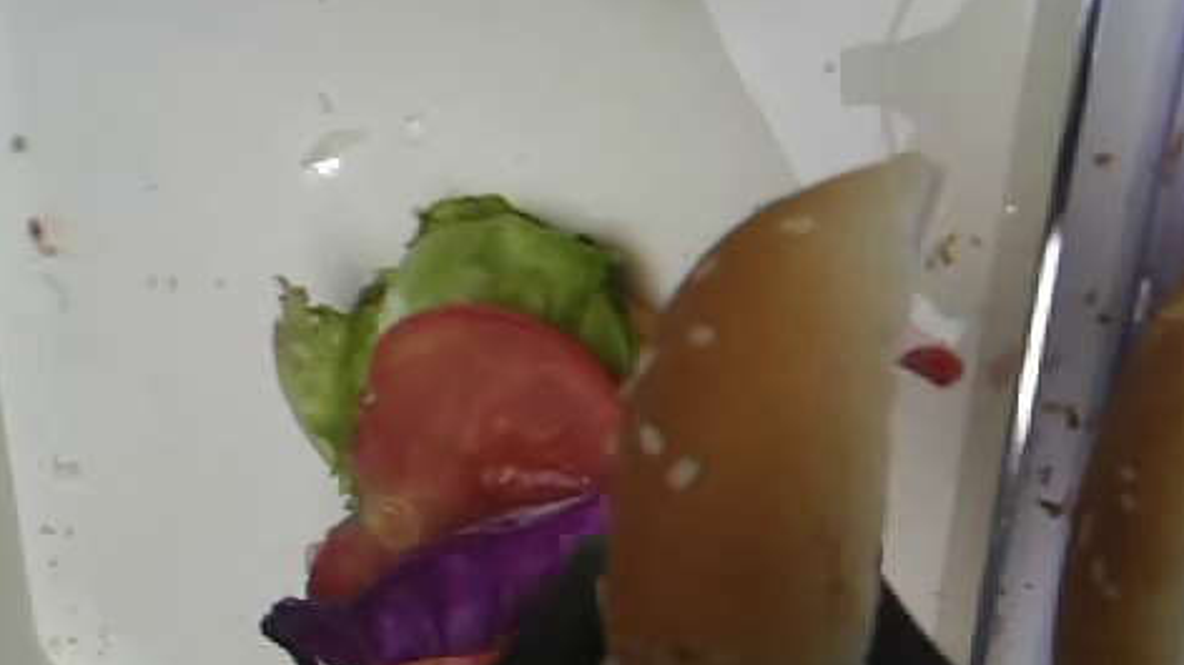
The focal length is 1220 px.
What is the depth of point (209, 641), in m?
0.309
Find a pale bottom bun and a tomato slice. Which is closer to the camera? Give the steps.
Pale bottom bun: at (751, 498), depth: about 8.8 cm
Tomato slice: at (487, 420), depth: about 21.8 cm
Compare the depths: 8.8 < 21.8
Answer: pale bottom bun
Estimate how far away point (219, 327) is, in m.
0.273
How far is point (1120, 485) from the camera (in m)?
0.148
